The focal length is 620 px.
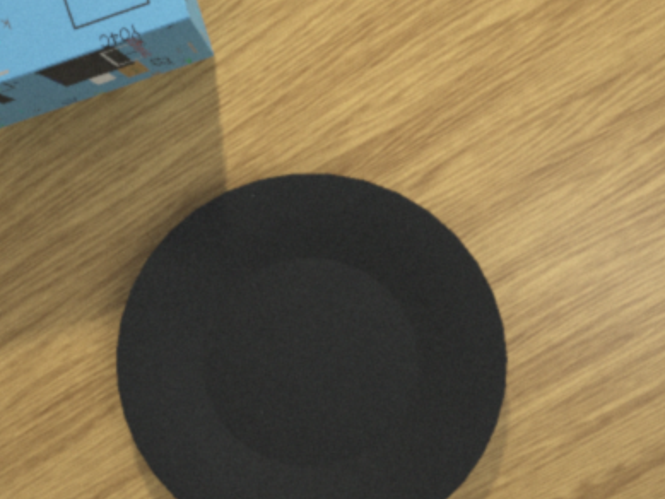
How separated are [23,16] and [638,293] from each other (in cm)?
39.3

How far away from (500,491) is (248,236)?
243 mm

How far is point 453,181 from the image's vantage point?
40.4cm

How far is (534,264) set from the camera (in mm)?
410

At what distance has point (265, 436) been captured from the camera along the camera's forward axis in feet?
1.338

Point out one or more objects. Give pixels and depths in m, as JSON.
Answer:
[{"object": "plate", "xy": [311, 363], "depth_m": 0.405}]

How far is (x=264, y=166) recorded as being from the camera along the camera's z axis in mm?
398

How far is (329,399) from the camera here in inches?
16.04

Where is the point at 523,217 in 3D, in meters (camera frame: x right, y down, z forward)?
(0.121, -0.019, 0.407)

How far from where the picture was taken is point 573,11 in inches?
15.70

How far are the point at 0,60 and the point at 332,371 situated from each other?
26.1 centimetres

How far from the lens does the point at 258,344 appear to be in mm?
403

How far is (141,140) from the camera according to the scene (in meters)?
0.394

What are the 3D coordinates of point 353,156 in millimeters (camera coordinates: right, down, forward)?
(12, -58, 400)
